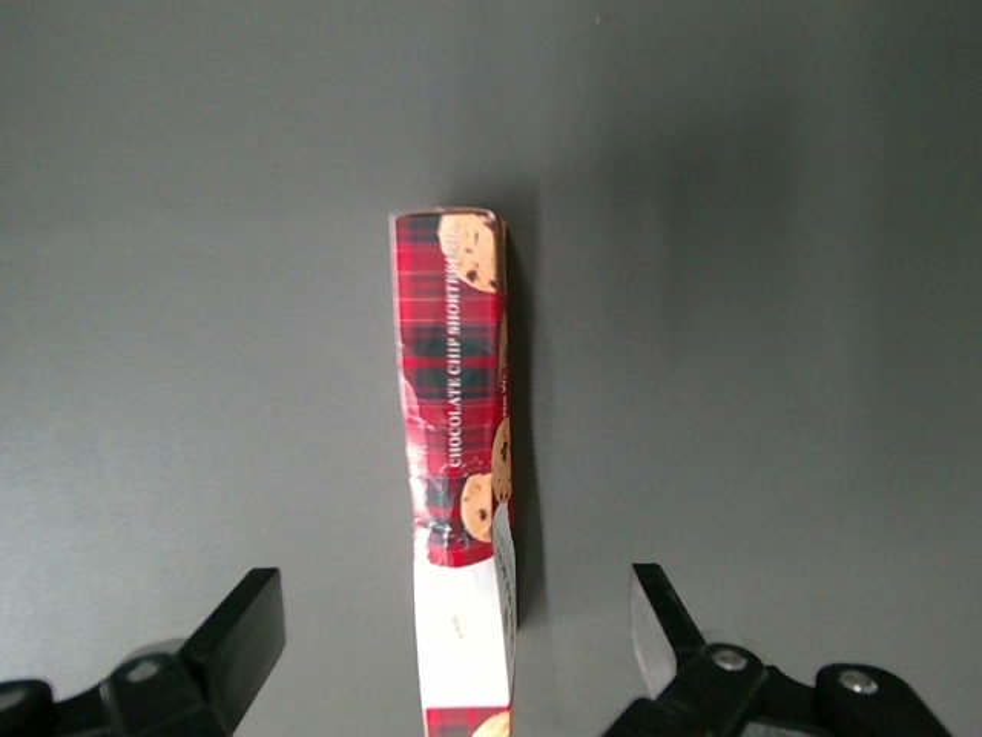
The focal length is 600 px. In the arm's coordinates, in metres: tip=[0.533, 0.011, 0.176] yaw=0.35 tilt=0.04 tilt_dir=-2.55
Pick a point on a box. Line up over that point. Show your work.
Box: at (448, 252)
Where the gripper would land: (471, 473)
Error right in the picture ~ -0.007 m
Error up in the picture ~ 0.087 m
Picture right, in the arm's axes = (cos(yaw), sin(yaw)) = (cos(0.35), sin(0.35)) = (0.939, 0.343)
Picture up, in the arm's axes = (-sin(yaw), cos(yaw)) = (-0.343, 0.939)
Move = error right * picture right + error up * picture up = -0.007 * (0.939, 0.343) + 0.087 * (-0.343, 0.939) = (-0.036, 0.079) m
Goal = tip + move = (0.533, 0.011) + (-0.036, 0.079) = (0.497, 0.090) m
Length of the move = sqrt((-0.036)**2 + 0.079**2) = 0.087 m
Lined up before the move (within 0.02 m)? 0.087 >= 0.02, so no
